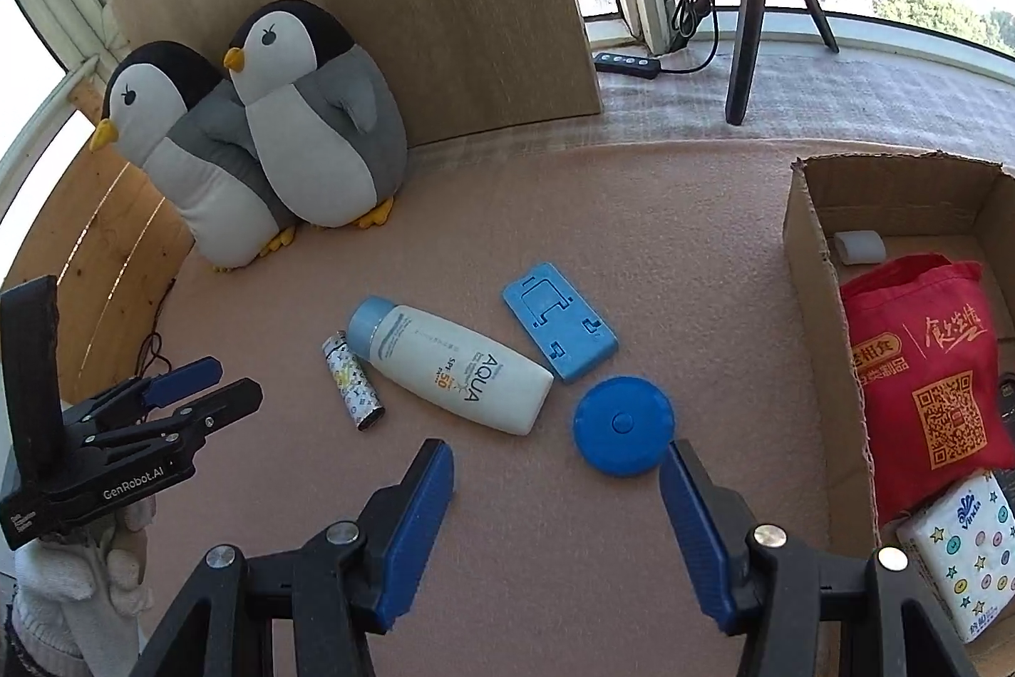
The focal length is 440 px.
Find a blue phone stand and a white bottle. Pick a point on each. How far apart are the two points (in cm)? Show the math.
Blue phone stand: at (560, 329), depth ~ 24.6 cm
White bottle: at (460, 376), depth ~ 22.9 cm
Offset across the image ~ 5.8 cm
Depth offset = 24.6 - 22.9 = 1.7 cm
Straight-line distance = sqrt(offset across the image**2 + depth offset**2) = sqrt(5.8**2 + 1.7**2) = 6.0 cm
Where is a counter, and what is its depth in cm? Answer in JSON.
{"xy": [696, 212], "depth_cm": 26.5}
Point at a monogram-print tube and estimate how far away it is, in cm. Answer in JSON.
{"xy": [353, 387], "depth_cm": 26.6}
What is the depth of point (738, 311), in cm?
22.8
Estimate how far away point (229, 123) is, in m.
0.290
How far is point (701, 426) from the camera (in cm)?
20.7
